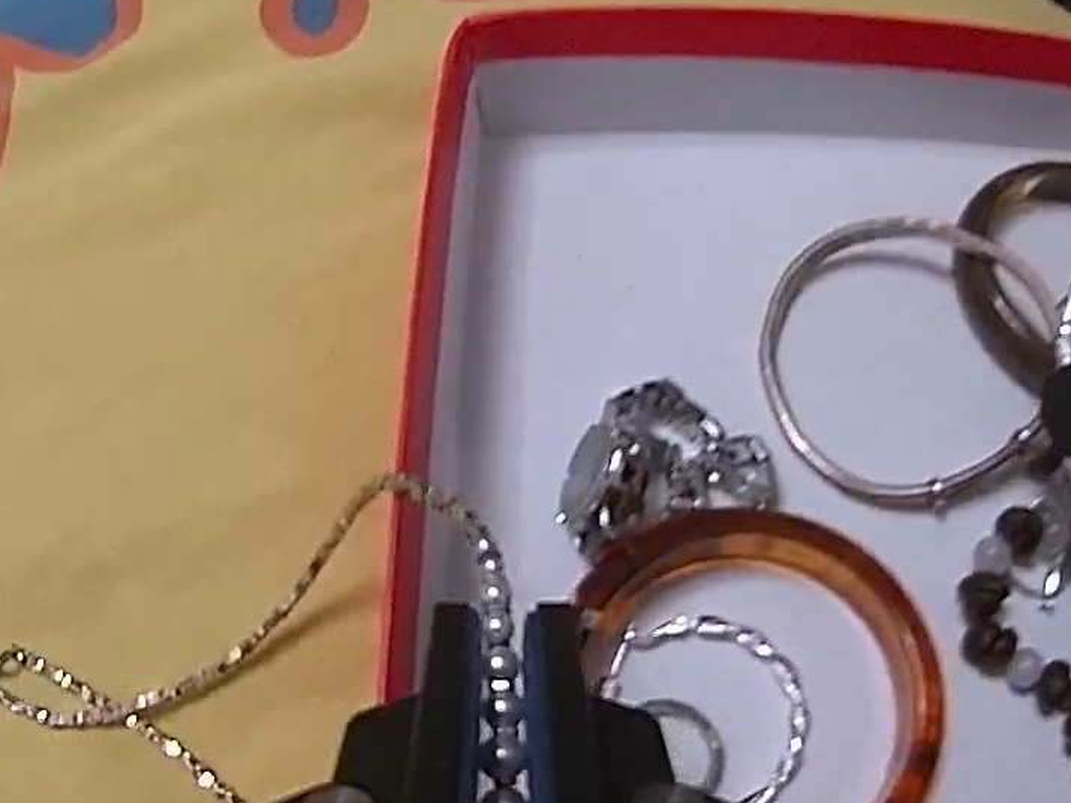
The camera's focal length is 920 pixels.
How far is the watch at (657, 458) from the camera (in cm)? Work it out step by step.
Actual size ≈ 3.7 cm
Edge pixels: (563, 485), (739, 436)
Apparent size = √((739 − 563)² + (485 − 436)²) = 183 px
Distance from the camera = focal length × actual size ÷ apparent size = 920 × 3.7 ÷ 183 = 18.6 cm
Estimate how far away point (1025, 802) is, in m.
0.139
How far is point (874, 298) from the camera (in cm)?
20.0
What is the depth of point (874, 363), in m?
0.191
